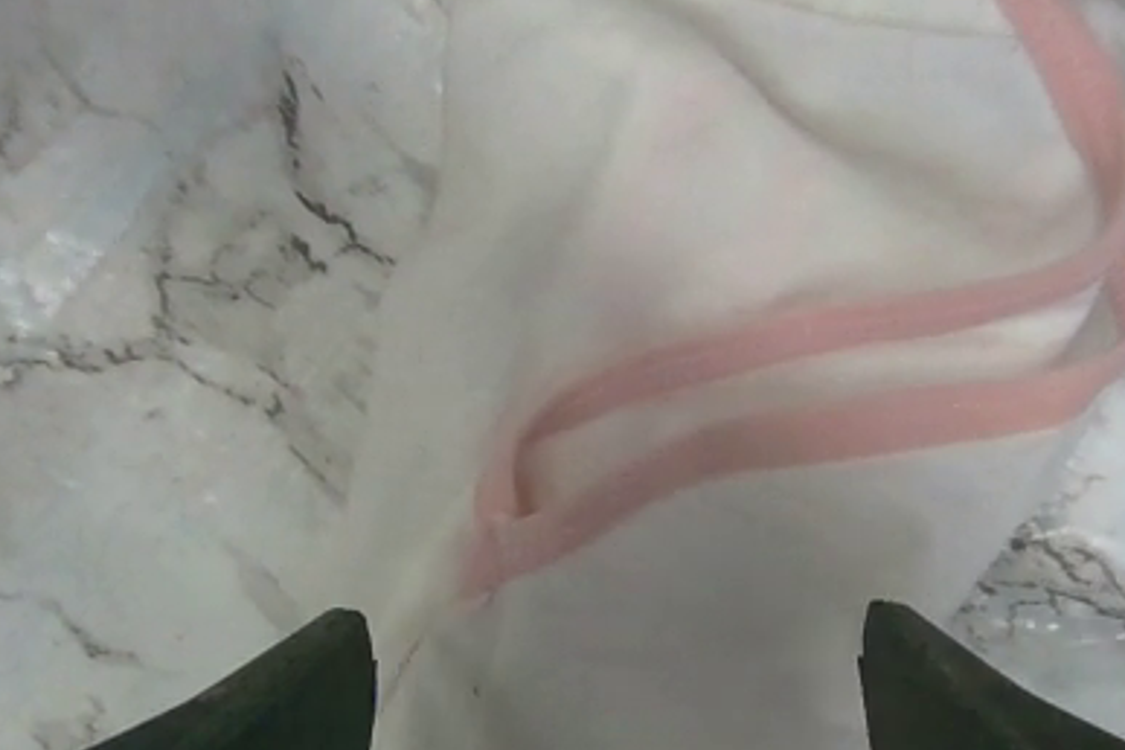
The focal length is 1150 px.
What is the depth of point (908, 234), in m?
0.164
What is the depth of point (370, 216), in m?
0.172
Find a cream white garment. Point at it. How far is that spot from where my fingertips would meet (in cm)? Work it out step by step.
Where the fingertips would meet: pixel (612, 633), depth ≈ 14.9 cm
Cream white garment: pixel (763, 303), depth ≈ 16.8 cm
Ahead = object depth - fingertip depth = 16.8 - 14.9 = 1.9 cm
Right of the fingertips ≈ 2.1 cm
Down from the fingertips ≈ -4.6 cm
Straight-line distance = sqrt(ahead^2 + right^2 + down^2) = sqrt(1.9^2 + 2.1^2 + (-4.6)^2) = 5.4 cm
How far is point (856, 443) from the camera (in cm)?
16.3
